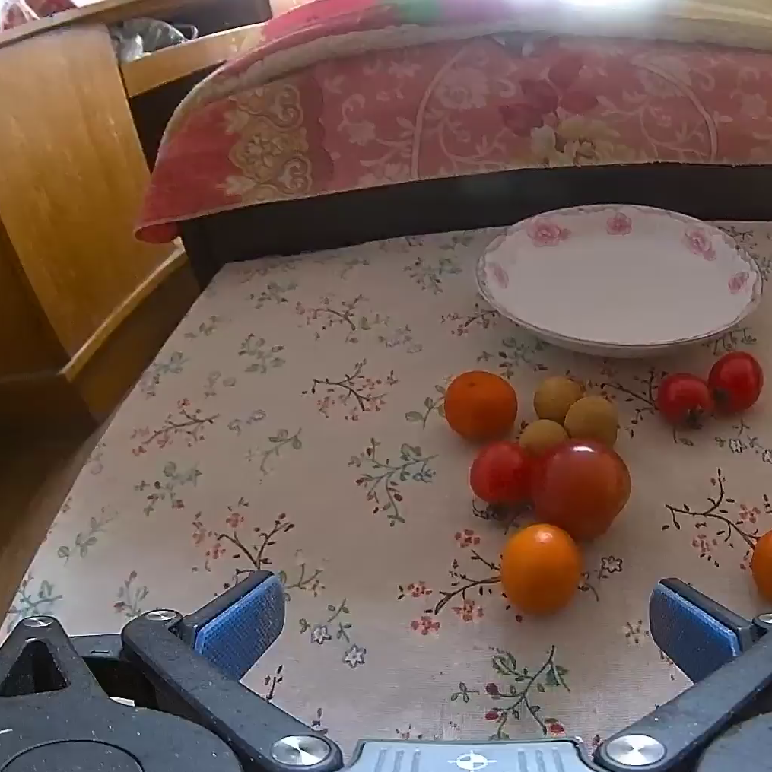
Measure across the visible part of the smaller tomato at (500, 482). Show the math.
True size ≈ 2.9 cm
Endpoints: (500, 441), (500, 507)
Size in pixels = 507 - 441 = 66 px
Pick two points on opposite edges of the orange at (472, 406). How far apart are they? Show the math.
True size ≈ 3.6 cm
Endpoints: (443, 406), (517, 406)
Size in pixels = 517 - 443 = 74 px
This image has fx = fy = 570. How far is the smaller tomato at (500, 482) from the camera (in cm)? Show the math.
Distance from the camera = focal length * true size / size in pixels = 570 * 2.9 / 66 = 25.0 cm
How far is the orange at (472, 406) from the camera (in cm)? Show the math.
Distance from the camera = focal length * true size / size in pixels = 570 * 3.6 / 74 = 27.7 cm
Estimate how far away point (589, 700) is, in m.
0.192
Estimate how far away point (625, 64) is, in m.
0.365
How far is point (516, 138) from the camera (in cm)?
40.7
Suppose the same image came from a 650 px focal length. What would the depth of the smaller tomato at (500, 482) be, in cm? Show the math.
Distance from the camera = focal length * true size / size in pixels = 650 * 2.9 / 66 = 28.6 cm
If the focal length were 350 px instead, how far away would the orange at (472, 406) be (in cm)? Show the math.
Distance from the camera = focal length * true size / size in pixels = 350 * 3.6 / 74 = 17.0 cm
